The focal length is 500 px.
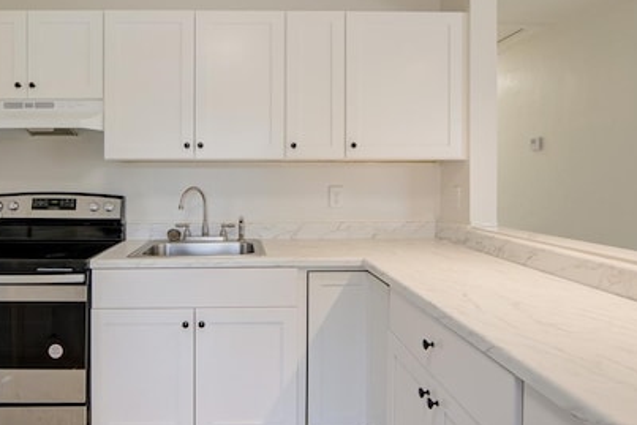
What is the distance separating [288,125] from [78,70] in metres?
1.01

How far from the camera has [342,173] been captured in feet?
8.99

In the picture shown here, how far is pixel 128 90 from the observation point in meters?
2.32

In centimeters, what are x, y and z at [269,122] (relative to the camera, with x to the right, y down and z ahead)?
(-24, -43, 238)

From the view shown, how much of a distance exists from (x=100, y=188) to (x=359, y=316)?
154 centimetres

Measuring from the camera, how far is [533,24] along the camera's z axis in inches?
144

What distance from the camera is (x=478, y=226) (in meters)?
2.41

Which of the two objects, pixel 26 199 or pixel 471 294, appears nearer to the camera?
pixel 471 294

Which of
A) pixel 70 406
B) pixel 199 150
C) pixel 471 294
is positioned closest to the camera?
pixel 471 294

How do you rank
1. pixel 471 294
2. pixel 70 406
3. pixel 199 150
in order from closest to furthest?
1. pixel 471 294
2. pixel 70 406
3. pixel 199 150

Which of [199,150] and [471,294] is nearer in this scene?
[471,294]

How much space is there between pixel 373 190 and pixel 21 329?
1.80 metres

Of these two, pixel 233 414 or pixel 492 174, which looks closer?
pixel 233 414

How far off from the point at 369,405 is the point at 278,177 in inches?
49.3

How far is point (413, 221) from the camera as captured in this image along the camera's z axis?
9.11 feet

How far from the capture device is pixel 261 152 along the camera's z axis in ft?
7.83

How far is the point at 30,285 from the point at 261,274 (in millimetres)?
919

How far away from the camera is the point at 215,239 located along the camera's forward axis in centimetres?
256

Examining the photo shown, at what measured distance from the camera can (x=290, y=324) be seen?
2086mm

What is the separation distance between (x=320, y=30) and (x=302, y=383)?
5.29 ft

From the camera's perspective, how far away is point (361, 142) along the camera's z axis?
2.43 meters

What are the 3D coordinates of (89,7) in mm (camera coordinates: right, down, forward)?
(-1223, -1095, 2630)

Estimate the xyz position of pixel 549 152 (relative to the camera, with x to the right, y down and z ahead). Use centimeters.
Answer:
(187, -49, 410)
